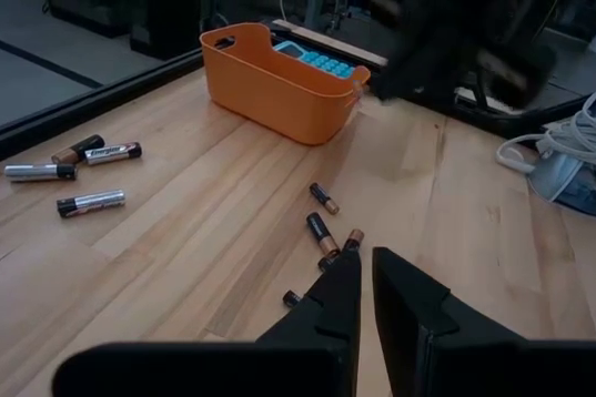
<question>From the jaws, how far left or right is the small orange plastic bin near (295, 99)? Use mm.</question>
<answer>50 mm to the left</answer>
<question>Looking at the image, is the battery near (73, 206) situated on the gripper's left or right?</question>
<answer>left</answer>
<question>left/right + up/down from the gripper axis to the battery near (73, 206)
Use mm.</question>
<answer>222 mm to the left, then 49 mm down</answer>
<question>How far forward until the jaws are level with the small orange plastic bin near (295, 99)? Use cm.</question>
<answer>33.8 cm</answer>
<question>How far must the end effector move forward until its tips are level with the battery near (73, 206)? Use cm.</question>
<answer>17.9 cm</answer>
